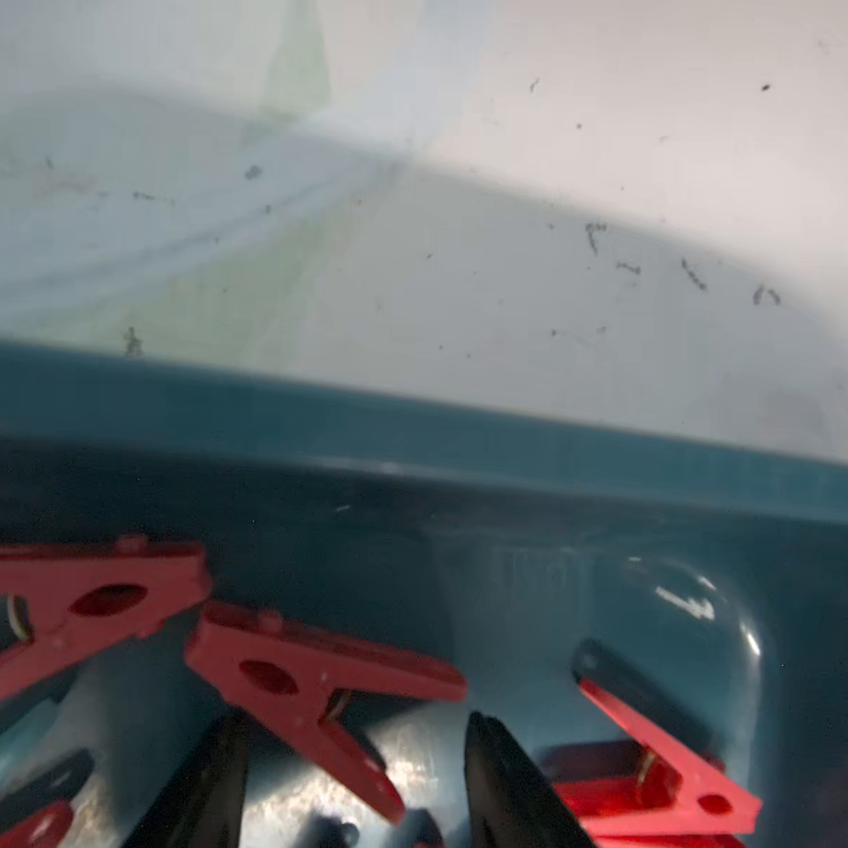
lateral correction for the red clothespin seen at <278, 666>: Left.
